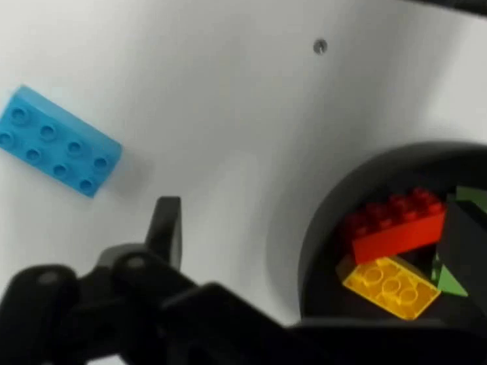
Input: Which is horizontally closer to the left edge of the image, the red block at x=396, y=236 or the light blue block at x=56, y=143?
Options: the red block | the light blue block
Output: the light blue block
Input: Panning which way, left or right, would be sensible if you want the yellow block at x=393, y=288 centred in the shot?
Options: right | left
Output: right
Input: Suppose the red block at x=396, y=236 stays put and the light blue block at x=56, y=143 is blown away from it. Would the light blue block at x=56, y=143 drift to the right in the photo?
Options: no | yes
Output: no
